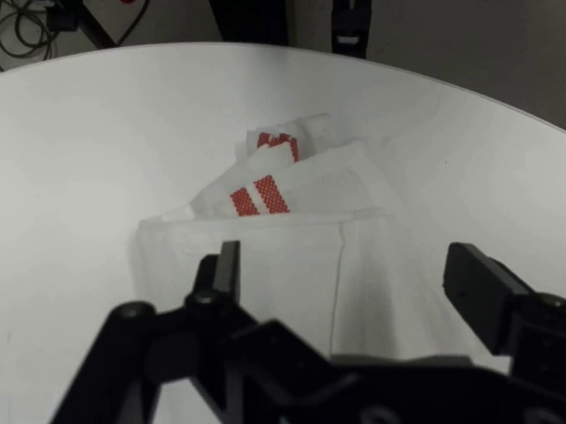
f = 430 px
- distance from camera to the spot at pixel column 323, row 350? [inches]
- about 9.8 in
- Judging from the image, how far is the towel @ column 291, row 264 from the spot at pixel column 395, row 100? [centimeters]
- about 11.5 cm
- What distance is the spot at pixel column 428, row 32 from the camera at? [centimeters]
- about 111.8 cm
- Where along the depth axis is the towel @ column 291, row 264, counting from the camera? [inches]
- about 10.2 in
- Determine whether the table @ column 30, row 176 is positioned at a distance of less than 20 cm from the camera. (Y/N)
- N
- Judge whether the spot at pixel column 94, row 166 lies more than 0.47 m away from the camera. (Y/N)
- N
